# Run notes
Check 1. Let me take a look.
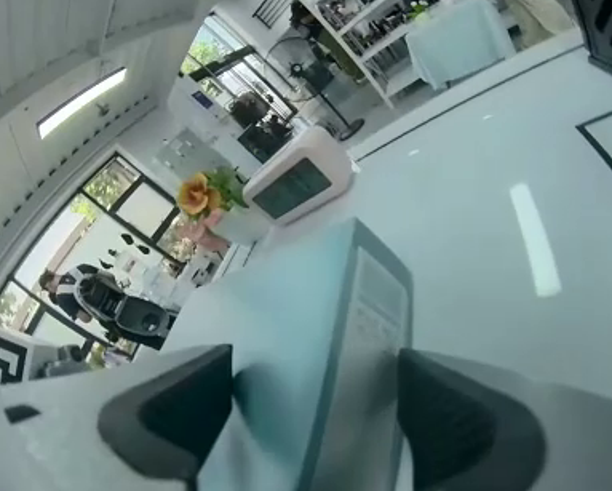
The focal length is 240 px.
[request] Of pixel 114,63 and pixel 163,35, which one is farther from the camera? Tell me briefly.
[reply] Looks like pixel 163,35.
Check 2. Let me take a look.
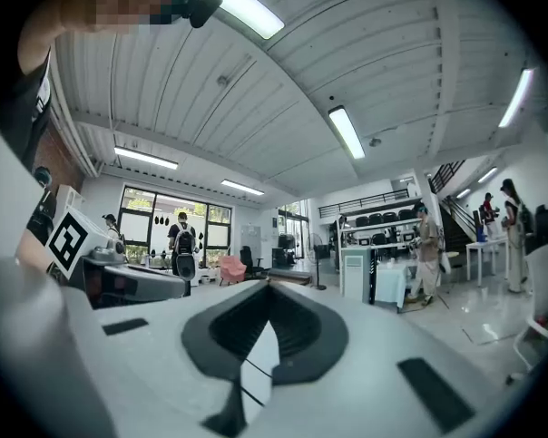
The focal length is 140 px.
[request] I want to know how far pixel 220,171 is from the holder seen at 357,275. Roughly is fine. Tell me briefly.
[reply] About 3.5 metres.
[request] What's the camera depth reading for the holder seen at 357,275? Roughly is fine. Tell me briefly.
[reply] 0.3 metres, roughly.
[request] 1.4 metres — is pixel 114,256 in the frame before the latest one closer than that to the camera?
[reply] No.
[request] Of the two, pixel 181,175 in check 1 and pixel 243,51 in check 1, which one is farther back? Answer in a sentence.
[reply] The farther one is pixel 243,51 in check 1.
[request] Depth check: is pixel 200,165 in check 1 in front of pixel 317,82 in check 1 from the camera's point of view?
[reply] No.
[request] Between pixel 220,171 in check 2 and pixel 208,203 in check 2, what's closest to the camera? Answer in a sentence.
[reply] It looks like pixel 220,171 in check 2 is nearer.
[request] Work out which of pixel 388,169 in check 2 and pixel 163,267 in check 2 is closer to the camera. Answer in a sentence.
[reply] Pixel 388,169 in check 2 is closer to the camera.
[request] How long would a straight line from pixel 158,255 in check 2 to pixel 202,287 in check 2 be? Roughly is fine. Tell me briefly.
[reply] Roughly 1.5 metres in a straight line.
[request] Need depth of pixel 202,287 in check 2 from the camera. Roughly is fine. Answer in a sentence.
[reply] Its depth is about 3.3 metres.
